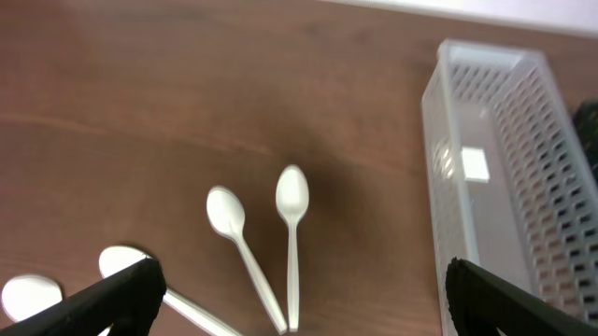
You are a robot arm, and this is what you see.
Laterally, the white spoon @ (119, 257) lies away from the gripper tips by 18.2 cm to the left.
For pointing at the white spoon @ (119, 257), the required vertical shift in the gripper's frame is down.
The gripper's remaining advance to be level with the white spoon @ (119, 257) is 16.0 cm.
